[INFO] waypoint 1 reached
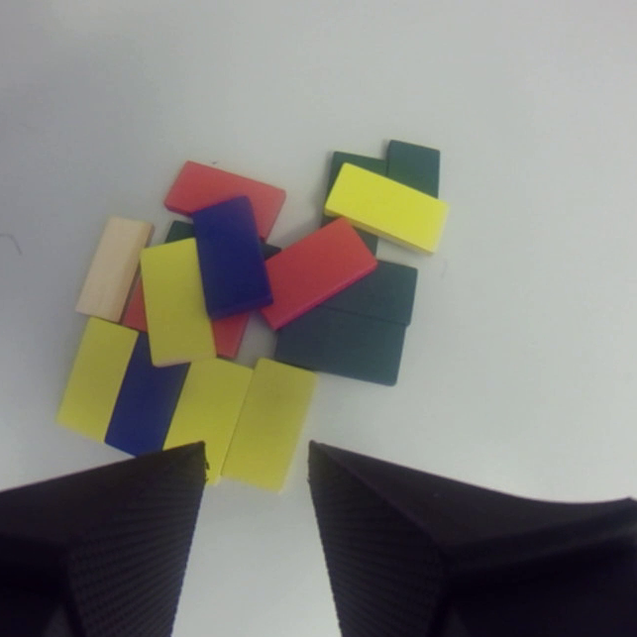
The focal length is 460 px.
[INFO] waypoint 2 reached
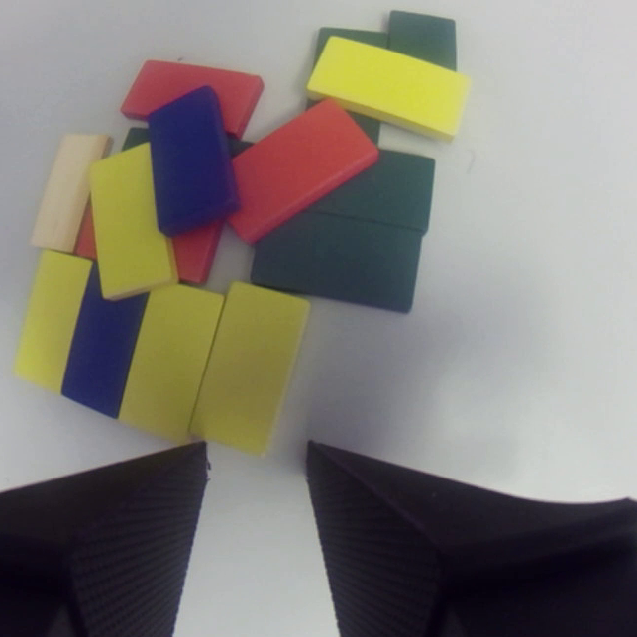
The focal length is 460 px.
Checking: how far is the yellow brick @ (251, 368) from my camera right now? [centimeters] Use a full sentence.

The range from the camera to the yellow brick @ (251, 368) is 11.5 centimetres.

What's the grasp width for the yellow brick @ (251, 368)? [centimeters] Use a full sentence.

The width across the yellow brick @ (251, 368) works out to 2.2 centimetres.

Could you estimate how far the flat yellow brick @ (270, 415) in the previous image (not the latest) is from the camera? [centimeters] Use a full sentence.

Relative to the camera, the flat yellow brick @ (270, 415) in the previous image (not the latest) sits at a depth of 14.7 centimetres.

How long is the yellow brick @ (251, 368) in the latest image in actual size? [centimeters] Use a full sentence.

Along its longest axis, the yellow brick @ (251, 368) in the latest image measures 4.1 centimetres.

